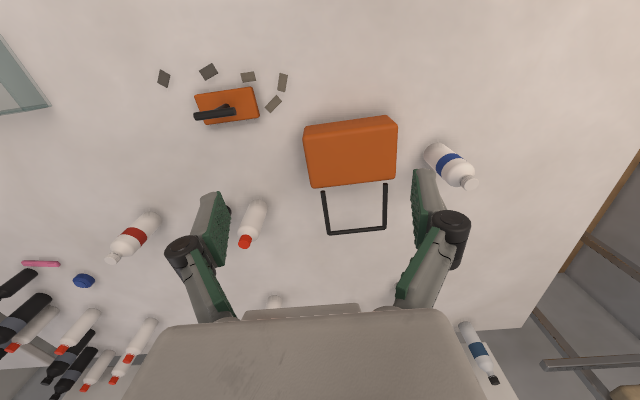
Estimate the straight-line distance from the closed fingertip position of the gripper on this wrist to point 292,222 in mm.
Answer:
554

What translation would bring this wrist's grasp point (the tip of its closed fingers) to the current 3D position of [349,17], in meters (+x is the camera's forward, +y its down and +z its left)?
(0.274, -0.345, -0.059)

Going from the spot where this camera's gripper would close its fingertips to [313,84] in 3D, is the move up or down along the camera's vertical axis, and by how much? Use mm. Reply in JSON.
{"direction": "up", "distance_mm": 249}

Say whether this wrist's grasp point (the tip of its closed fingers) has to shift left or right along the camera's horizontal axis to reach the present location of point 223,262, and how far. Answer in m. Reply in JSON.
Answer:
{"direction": "left", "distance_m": 0.052}

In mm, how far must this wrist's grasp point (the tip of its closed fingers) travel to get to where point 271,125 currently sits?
436

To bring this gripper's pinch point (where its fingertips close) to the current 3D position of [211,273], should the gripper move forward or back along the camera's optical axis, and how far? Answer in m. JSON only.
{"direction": "back", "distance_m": 0.061}

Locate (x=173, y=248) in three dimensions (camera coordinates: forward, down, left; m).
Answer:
(0.109, 0.023, 0.070)

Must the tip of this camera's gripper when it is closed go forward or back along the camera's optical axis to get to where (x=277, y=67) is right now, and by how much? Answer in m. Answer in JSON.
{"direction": "forward", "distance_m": 0.318}

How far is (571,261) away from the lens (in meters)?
1.910

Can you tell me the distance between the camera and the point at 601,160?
59.4 centimetres

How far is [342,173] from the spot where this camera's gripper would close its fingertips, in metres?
0.362

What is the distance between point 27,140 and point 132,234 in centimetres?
33.1

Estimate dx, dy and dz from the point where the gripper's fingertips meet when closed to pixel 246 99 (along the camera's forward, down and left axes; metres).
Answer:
(0.335, -0.216, 0.157)

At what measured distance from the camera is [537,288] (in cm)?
88.6

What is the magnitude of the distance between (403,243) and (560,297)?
80.97 inches

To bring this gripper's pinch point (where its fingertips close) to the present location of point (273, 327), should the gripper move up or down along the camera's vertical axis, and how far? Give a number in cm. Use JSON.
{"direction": "down", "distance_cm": 3.5}

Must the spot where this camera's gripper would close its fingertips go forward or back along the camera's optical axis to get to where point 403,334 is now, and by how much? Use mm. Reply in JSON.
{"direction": "back", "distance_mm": 106}

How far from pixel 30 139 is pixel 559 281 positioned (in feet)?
10.415

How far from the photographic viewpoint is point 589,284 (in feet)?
5.868

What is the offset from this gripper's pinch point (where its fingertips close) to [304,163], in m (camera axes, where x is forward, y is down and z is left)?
(0.437, -0.093, 0.038)
